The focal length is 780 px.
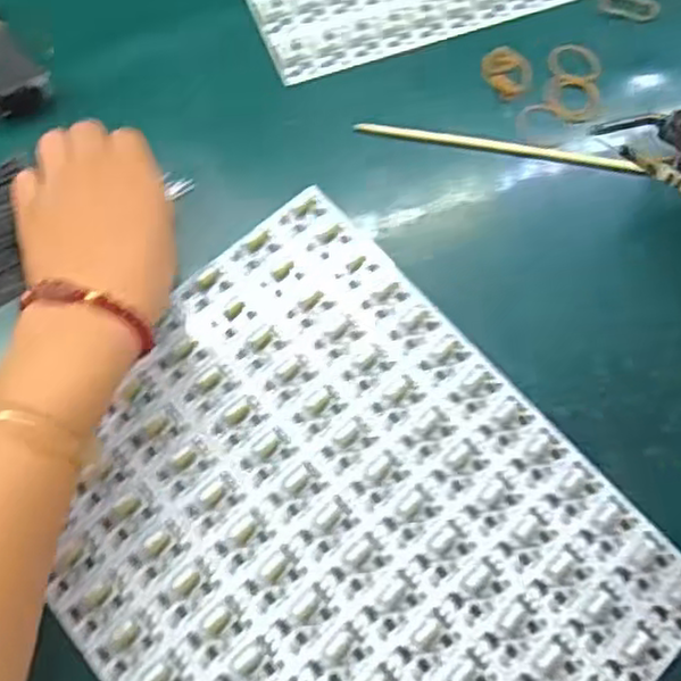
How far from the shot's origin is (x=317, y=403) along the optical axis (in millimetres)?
414

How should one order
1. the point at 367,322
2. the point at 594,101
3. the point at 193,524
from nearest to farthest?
the point at 193,524 < the point at 367,322 < the point at 594,101

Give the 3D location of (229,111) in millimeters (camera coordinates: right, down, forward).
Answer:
(-67, -138, 458)

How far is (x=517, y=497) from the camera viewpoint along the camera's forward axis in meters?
0.414

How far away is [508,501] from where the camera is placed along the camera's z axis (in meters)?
0.413

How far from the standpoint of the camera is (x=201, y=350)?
0.414m

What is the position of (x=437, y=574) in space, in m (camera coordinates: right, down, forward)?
(0.045, 0.111, 0.397)

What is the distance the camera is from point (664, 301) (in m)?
0.454

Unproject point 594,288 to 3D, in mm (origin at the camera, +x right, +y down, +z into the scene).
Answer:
(138, -30, 451)

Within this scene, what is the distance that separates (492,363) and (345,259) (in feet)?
0.319

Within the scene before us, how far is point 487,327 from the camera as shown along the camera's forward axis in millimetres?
441

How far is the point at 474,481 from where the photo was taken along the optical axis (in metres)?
0.413

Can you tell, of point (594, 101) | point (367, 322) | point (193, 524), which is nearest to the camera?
point (193, 524)

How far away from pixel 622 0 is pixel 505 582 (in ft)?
1.216

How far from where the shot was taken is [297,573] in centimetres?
38.8

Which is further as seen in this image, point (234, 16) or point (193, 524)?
point (234, 16)

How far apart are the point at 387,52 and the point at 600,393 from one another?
0.784ft

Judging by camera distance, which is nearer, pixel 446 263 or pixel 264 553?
pixel 264 553

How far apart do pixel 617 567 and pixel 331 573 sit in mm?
139

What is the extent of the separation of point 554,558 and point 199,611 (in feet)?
0.567

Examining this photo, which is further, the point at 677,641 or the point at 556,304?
the point at 556,304

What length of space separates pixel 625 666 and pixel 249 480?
7.57 inches

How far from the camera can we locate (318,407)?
414 mm
